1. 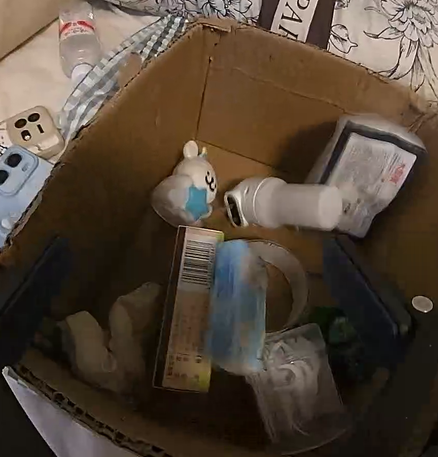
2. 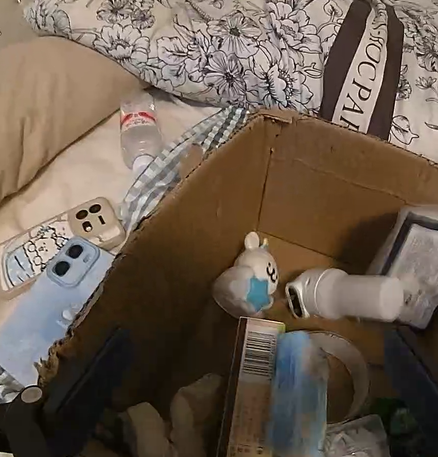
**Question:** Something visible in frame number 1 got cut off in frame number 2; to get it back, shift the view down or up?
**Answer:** Down

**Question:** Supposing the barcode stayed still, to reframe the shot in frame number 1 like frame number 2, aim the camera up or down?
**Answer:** Up

